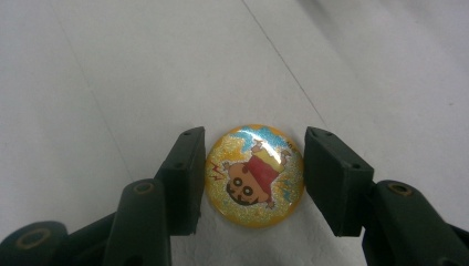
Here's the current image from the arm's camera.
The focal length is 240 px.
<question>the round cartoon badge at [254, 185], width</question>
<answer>~0.035 metres</answer>
